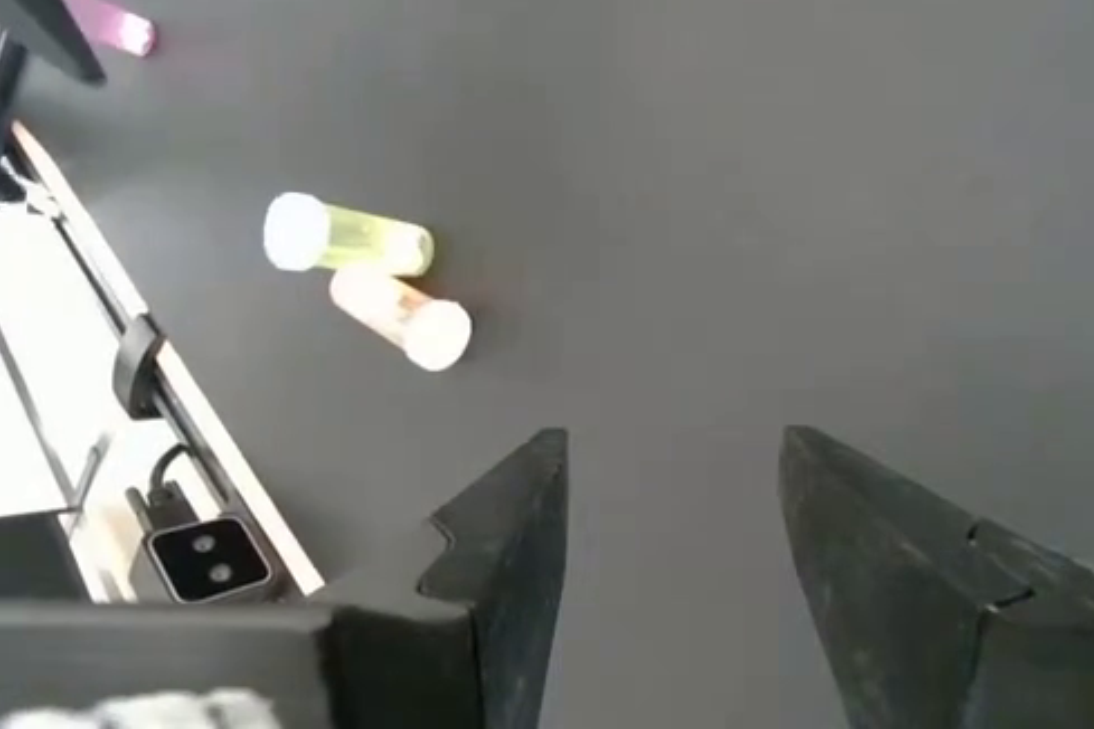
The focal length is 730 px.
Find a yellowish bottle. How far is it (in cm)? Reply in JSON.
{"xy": [318, 235], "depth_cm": 24.9}
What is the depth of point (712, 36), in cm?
23.9
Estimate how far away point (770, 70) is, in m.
0.228
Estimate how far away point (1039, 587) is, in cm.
5.9
